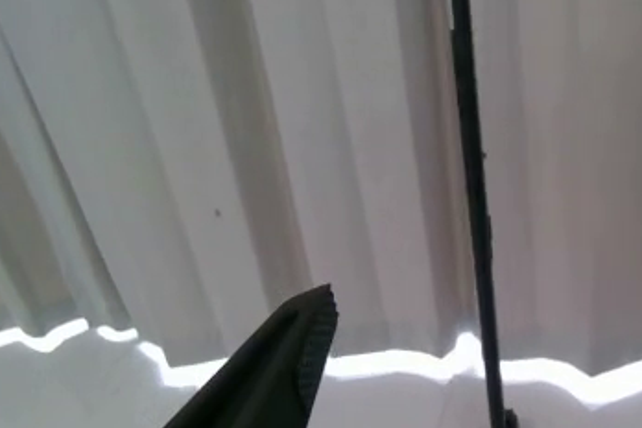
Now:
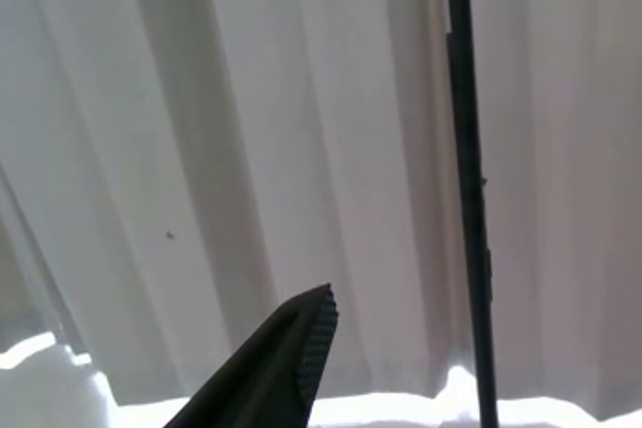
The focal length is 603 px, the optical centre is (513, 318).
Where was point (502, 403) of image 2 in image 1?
[504, 363]
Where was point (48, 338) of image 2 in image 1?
[81, 324]
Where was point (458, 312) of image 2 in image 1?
[462, 284]
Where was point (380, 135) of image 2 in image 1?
[391, 122]
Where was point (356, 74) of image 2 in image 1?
[369, 68]
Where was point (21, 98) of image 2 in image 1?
[70, 95]
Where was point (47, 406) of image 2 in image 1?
[87, 379]
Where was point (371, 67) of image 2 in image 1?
[382, 61]
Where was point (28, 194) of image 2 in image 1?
[75, 182]
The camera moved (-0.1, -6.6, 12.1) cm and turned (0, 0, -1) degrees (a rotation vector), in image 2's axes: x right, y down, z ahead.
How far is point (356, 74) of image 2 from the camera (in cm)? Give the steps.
In image 1: (369, 68)
Lens distortion: small
With the camera's turn undone = (369, 68) rotated by (0, 0, 1) degrees = (373, 66)
Parallax in x = 373 − 356 = 17 px
Pixels from centre = 373 − 513 = -140 px
Depth = (focal length × move right − pixels from centre × move ahead) / parallax = (603 × (-0.1) − (-140) × 12.1) / 17 = (-60.3 − (-1694)) / 17 = 1633.7 / 17 = 96.1 cm
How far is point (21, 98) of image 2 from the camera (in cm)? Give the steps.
In image 1: (70, 95)
Lens distortion: too large to triangulate
Depth by eye ≈ 98.7 cm
